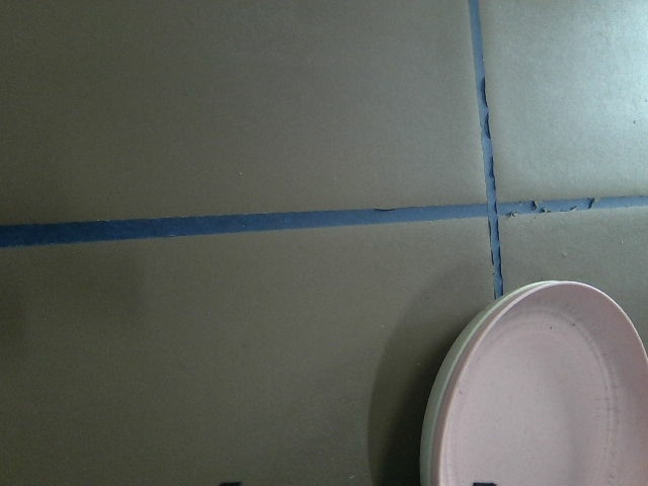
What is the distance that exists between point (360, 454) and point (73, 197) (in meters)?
0.214

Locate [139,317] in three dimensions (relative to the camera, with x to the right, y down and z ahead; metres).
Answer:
(-0.090, 0.035, 0.230)

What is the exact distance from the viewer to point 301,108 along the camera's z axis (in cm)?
27.3

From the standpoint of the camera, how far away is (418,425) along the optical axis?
0.306 metres

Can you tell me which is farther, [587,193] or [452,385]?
[587,193]

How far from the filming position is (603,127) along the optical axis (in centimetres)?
40.9

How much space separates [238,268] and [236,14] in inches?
5.48

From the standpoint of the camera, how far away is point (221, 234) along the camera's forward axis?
249mm

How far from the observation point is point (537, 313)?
0.333 m

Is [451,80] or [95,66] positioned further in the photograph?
[451,80]

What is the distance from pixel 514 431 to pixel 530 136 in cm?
21.9

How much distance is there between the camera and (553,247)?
373 millimetres

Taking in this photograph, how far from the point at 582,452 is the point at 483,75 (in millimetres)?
294

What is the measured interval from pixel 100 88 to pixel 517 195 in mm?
288

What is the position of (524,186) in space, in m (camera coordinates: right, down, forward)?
(0.154, -0.045, 0.360)

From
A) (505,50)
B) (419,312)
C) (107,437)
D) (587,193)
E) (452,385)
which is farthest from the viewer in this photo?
(587,193)

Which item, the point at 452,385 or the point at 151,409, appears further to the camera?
the point at 452,385

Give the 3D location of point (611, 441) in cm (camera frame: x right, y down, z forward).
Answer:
(22.6, 15.5, 36.8)

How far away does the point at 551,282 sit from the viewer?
322 mm

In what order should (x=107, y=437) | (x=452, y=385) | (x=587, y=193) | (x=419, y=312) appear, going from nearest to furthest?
(x=107, y=437)
(x=452, y=385)
(x=419, y=312)
(x=587, y=193)

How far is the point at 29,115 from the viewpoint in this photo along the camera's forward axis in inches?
8.31

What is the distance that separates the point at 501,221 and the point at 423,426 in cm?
15.8

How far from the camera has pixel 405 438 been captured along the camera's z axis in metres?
0.301
